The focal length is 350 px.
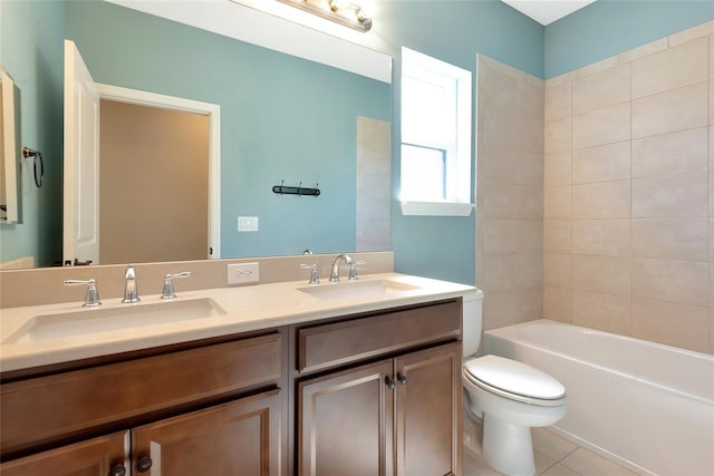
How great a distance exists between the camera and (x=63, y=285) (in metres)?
1.13

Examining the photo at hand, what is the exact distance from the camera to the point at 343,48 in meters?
1.72

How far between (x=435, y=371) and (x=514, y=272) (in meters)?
1.43

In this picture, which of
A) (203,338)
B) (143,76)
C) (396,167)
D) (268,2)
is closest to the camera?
(203,338)

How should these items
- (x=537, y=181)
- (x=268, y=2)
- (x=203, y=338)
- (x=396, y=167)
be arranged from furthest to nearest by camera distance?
1. (x=537, y=181)
2. (x=396, y=167)
3. (x=268, y=2)
4. (x=203, y=338)

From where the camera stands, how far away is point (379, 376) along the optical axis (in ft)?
3.83

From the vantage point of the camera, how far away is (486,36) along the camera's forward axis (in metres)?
2.26

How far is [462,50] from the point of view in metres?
2.14

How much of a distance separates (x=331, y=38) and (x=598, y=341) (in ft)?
8.05

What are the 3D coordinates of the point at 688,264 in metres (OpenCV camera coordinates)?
(1.87, 0.15, 1.94)

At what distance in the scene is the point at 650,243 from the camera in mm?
2084

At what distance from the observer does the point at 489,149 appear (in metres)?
2.28

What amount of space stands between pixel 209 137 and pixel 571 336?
8.37 ft

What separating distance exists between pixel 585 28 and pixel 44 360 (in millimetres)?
3235

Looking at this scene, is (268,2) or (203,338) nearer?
(203,338)

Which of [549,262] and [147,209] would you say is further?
[549,262]

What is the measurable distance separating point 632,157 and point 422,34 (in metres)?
1.51

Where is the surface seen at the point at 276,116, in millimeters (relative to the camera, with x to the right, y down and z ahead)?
(-363, -545, 1550)

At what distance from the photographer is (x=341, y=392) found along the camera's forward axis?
43.1 inches

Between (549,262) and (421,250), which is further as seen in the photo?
(549,262)

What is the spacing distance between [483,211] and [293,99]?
1384 millimetres

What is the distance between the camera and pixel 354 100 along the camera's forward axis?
5.82 feet

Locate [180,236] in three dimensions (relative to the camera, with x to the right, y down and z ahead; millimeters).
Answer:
(-681, -4, 1332)
